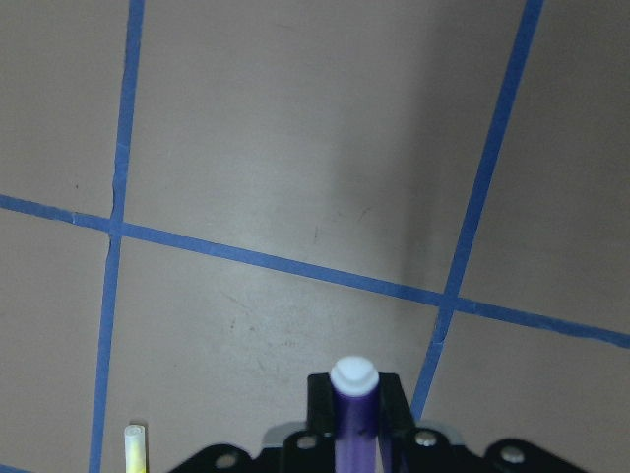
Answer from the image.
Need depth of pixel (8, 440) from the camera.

about 38.6 cm

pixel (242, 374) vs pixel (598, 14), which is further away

pixel (242, 374)

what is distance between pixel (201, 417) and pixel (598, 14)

about 38.9 cm

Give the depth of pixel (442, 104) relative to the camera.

about 28.9 cm

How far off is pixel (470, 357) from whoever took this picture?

about 32.9 cm

